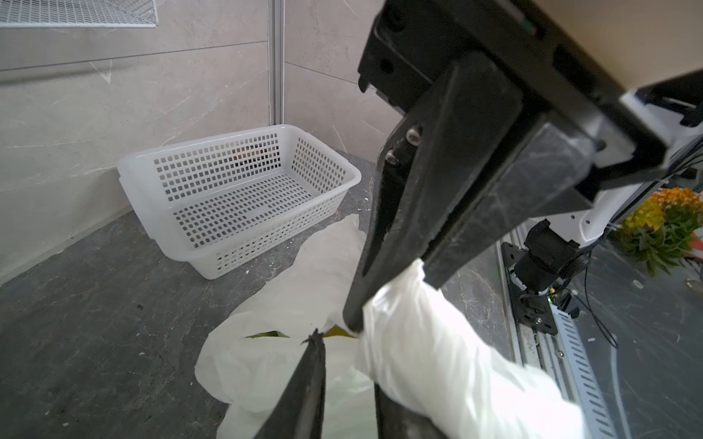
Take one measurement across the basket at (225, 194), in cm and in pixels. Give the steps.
Actual span ~ 35.1 cm
Edges: (146, 230), (316, 138)
Span in the image = sqrt((316 - 146)**2 + (230 - 138)**2) = 193 px
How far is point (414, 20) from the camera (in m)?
0.07
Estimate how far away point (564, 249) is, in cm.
40.6
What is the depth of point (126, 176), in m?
0.36
